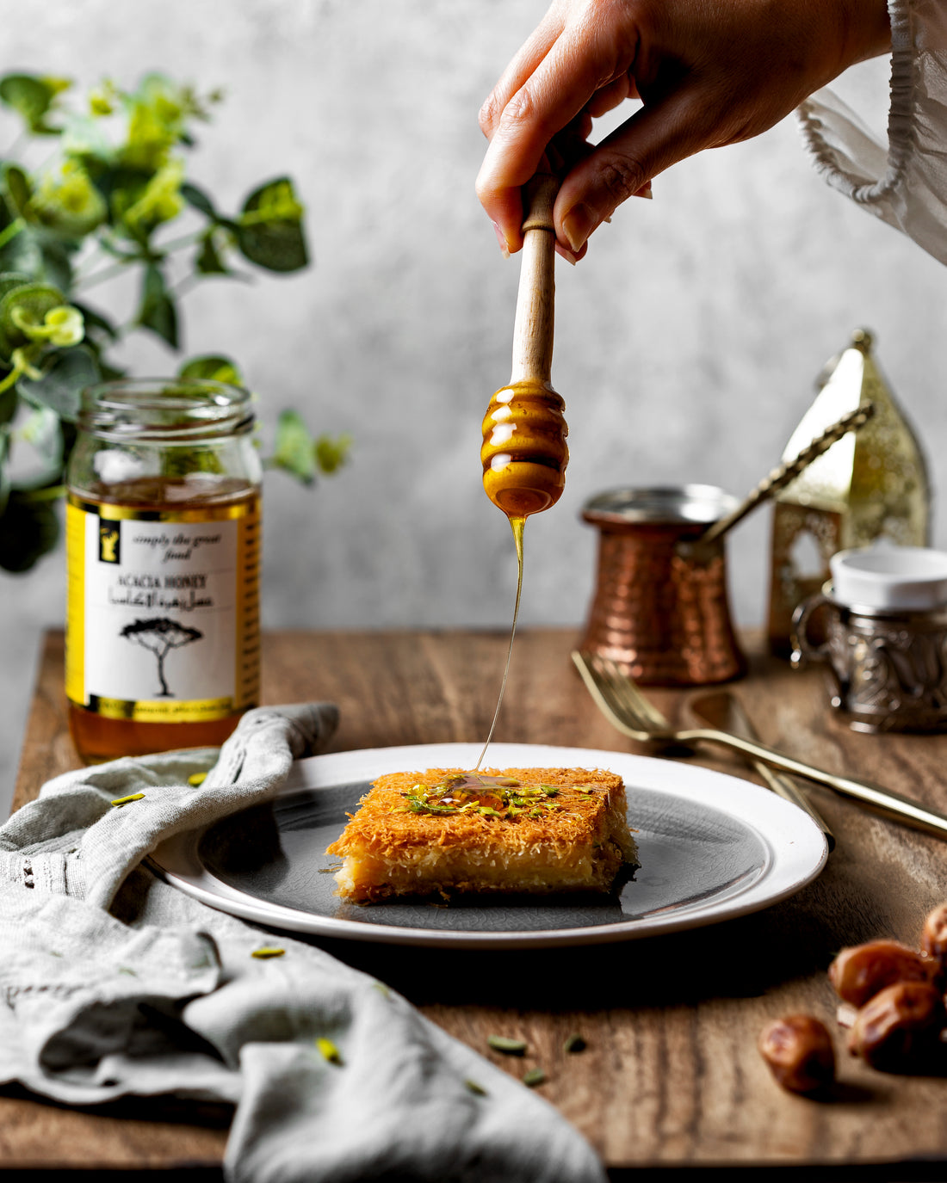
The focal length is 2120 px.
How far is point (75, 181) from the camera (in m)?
0.871
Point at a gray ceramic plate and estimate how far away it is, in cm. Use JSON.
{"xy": [669, 886], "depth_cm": 64.1}
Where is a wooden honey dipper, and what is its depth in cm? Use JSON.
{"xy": [528, 388], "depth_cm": 62.0}
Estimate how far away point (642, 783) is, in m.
0.726
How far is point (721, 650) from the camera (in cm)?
91.2
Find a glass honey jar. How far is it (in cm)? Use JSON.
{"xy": [161, 567], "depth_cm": 74.0}
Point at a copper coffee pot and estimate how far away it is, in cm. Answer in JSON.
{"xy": [662, 587], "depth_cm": 89.3}
